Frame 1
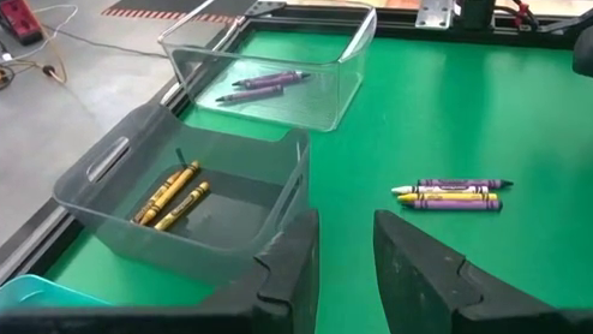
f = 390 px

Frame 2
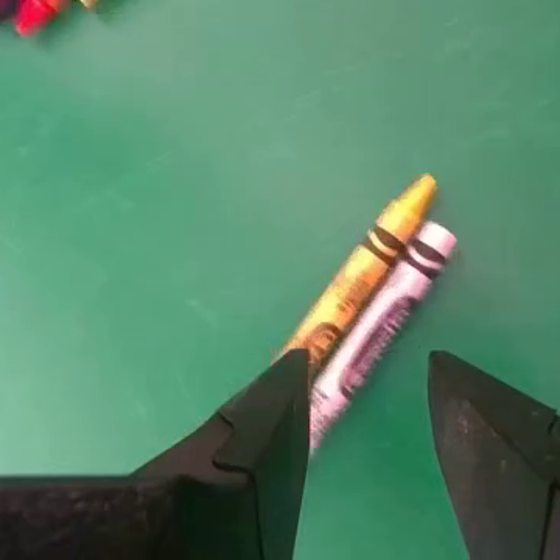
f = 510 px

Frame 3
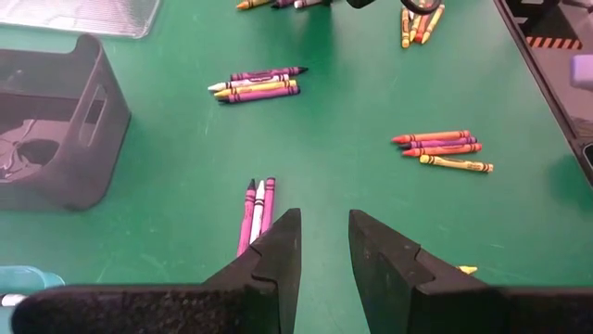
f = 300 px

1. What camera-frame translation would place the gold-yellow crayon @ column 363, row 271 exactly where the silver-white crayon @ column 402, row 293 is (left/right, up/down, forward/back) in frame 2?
0.9 cm right; 0.5 cm down; 0.1 cm back
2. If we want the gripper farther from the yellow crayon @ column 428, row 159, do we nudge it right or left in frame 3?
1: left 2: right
1
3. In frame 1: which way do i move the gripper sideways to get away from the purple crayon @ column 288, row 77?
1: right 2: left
1
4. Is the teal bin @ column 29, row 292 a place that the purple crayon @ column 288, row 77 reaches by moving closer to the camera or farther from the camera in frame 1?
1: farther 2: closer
2
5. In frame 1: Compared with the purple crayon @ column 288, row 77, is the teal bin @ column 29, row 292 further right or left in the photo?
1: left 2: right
1
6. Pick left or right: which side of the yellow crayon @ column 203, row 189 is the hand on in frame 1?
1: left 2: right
2
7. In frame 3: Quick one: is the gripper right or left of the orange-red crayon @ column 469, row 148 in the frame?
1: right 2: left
2
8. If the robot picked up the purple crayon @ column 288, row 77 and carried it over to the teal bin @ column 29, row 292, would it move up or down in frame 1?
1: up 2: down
2
